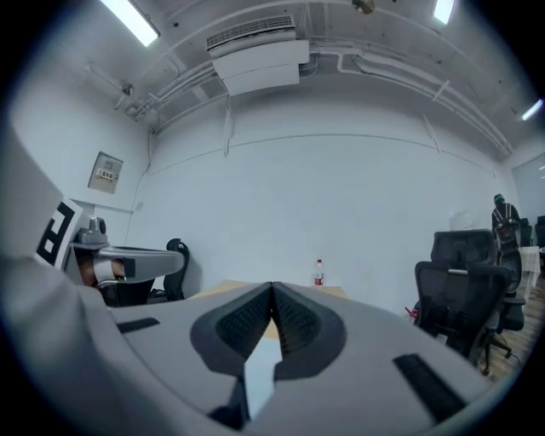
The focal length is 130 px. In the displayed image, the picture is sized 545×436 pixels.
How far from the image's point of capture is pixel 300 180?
1101 mm

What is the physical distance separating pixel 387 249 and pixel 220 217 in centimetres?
156.0

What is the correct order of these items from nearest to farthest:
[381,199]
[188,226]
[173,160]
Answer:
[381,199]
[188,226]
[173,160]

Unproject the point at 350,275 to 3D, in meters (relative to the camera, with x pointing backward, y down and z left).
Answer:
(-0.906, 0.463, -0.621)

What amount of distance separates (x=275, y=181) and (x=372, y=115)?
1470mm

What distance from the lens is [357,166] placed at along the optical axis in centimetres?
102.0

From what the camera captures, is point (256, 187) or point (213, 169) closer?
point (256, 187)

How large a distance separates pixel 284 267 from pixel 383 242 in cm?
87.5

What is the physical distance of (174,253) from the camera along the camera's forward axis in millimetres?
139

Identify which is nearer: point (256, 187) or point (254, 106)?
point (256, 187)

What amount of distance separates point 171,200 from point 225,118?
1.292m

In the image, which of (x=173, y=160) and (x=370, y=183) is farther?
(x=173, y=160)

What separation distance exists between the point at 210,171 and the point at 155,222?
3.669 feet

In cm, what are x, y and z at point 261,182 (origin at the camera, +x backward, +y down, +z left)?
(-116.9, -33.7, 12.2)

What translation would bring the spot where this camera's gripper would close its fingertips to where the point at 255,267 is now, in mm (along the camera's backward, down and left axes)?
(-962, 375, 159)

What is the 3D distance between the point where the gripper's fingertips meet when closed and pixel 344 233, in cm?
104.1

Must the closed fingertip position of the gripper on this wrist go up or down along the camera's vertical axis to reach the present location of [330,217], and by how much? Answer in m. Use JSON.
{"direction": "up", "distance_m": 0.062}

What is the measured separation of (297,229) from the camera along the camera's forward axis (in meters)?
1.046

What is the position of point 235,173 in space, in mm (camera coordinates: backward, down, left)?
(-1241, -464, 395)

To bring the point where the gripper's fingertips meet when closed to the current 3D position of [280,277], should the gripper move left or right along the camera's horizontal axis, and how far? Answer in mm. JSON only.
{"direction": "right", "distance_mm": 61}

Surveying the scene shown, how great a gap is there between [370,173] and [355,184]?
0.203 metres

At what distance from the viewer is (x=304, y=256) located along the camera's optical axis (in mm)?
1004

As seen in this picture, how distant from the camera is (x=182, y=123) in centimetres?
160.5

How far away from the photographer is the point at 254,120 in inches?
52.30

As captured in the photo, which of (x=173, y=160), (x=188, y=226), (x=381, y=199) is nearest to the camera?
(x=381, y=199)

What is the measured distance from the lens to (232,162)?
1274 millimetres

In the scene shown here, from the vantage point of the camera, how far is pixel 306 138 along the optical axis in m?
1.156
